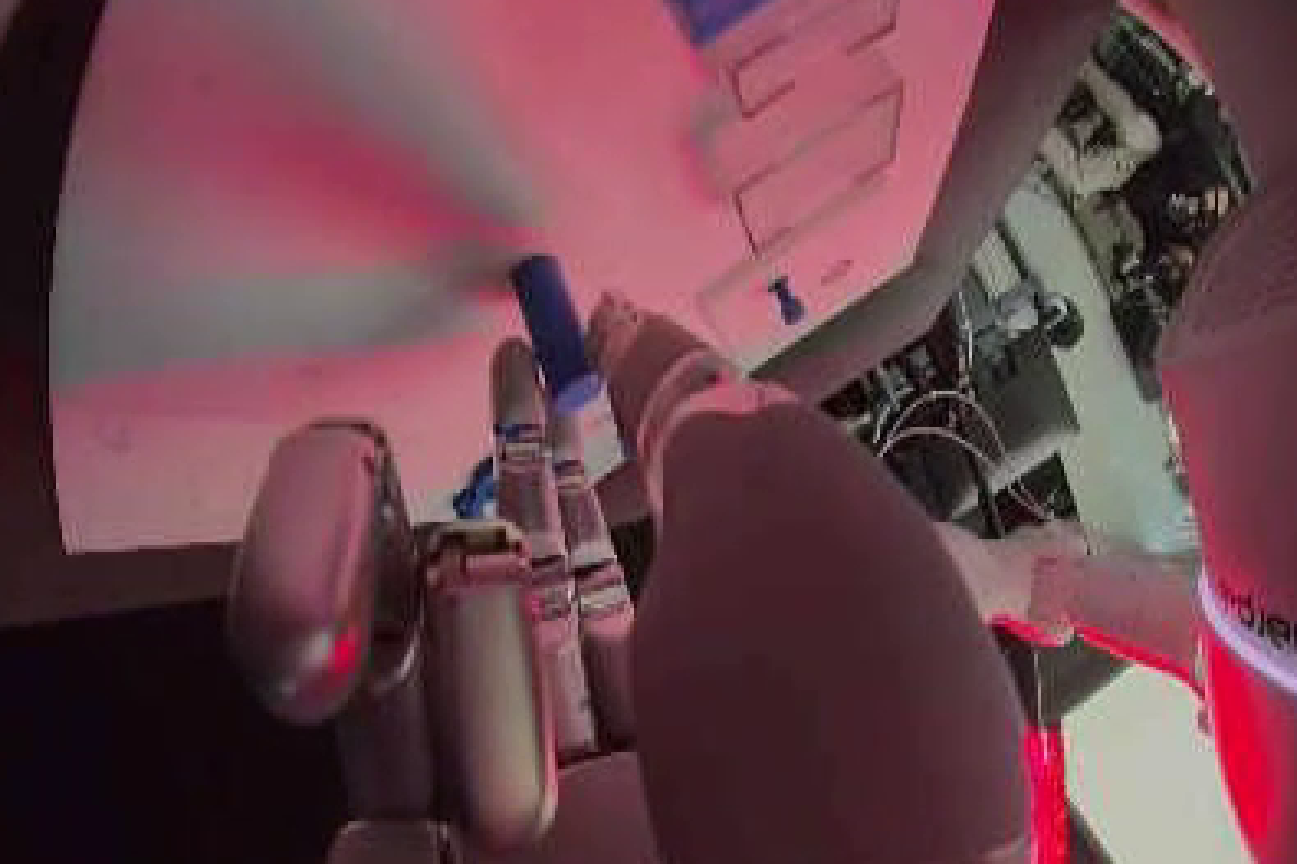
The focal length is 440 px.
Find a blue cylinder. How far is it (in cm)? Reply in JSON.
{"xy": [540, 284], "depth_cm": 12.6}
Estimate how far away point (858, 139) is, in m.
0.132
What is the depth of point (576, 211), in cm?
12.8
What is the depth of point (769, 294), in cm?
24.1
